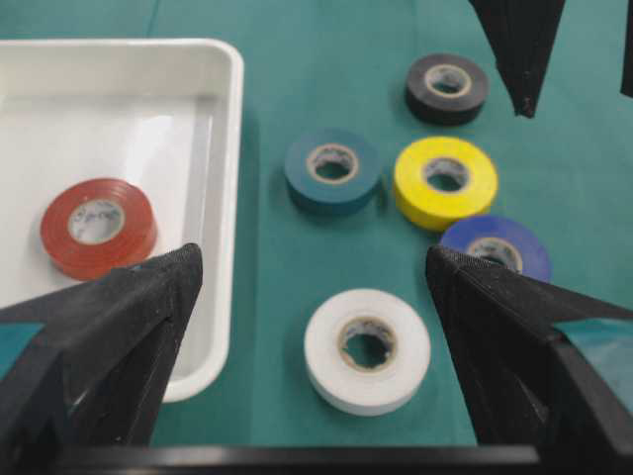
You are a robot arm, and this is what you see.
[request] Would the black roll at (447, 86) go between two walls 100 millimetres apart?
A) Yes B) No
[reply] A
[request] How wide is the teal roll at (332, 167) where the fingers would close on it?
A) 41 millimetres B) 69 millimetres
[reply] B
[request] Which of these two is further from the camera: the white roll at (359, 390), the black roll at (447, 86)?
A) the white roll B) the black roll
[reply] B
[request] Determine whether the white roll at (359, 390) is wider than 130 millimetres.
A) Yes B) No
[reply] B
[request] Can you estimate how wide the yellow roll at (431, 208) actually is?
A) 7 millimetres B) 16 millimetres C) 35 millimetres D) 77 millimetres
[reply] D
